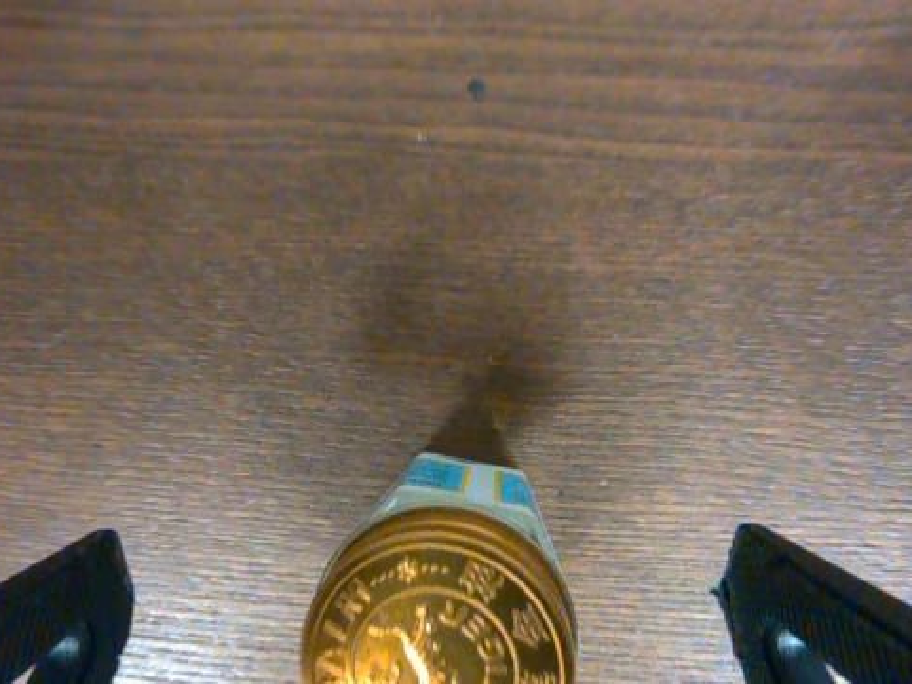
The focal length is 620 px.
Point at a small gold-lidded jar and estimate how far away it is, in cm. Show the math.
Pixel: (441, 601)
Edges: (318, 594), (567, 594)
Apparent size = 567 - 318 = 249 px
Physical size ~ 3.6 cm
Distance from the camera = focal length * physical size / apparent size = 620 * 3.6 / 249 = 9.0 cm
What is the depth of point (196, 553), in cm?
14.7
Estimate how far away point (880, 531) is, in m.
0.128
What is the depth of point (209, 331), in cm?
14.6
